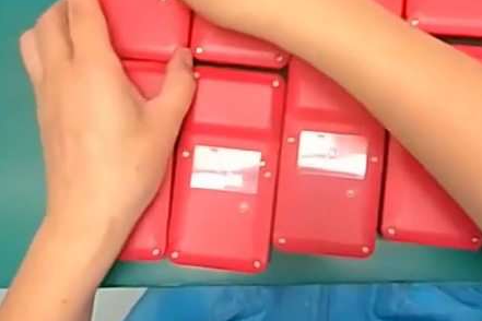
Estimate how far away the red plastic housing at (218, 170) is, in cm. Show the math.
Opposite edges: (234, 69), (214, 269)
True size ≈ 12.1 cm
Size in pixels = sqrt((234 - 214)^2 + (269 - 69)^2) = 201 px
Focal length ≈ 670 px
Distance = focal length * true size / size in pixels = 670 * 12.1 / 201 = 40.3 cm
